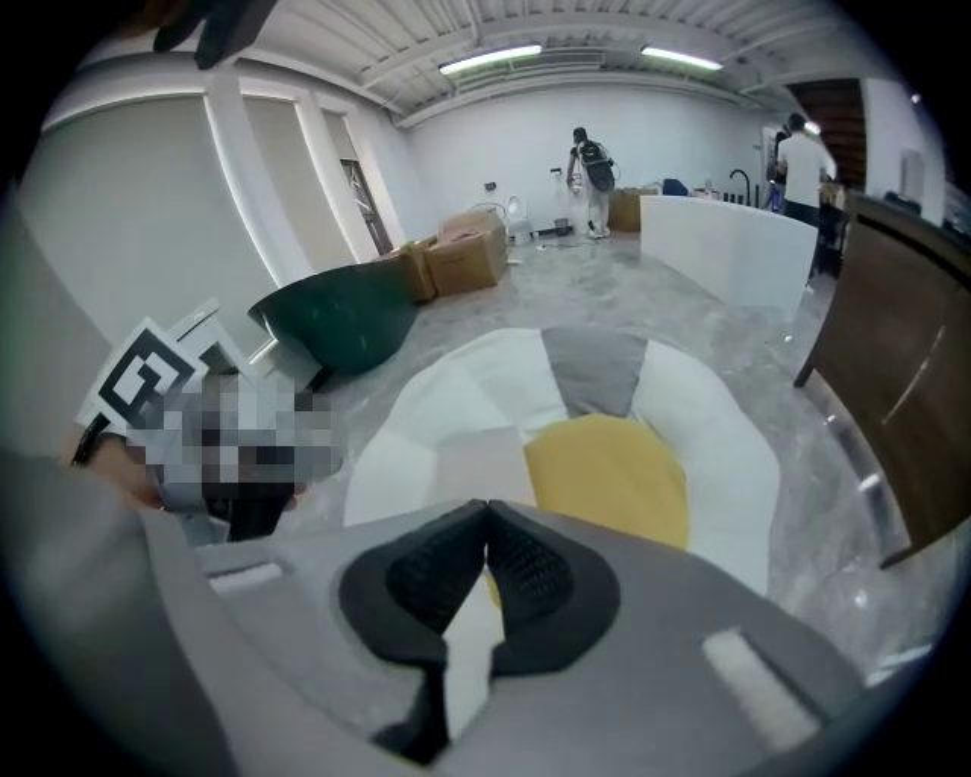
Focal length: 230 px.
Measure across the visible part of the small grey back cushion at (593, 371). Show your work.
True size ≈ 21.6 cm
Endpoints: (551, 371), (641, 371)
Size in pixels = 641 - 551 = 90 px
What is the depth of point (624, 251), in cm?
195.9
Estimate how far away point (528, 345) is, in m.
0.628
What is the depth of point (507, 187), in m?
3.053
